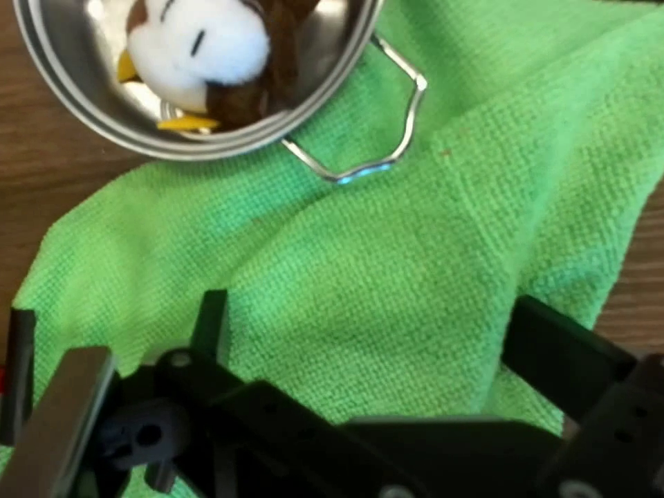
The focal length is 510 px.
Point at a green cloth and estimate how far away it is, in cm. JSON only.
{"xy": [375, 268], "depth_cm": 15.3}
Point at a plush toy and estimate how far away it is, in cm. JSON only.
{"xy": [209, 52], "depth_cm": 14.9}
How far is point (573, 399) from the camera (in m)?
0.093
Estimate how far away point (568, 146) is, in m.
0.145
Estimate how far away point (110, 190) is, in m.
0.183
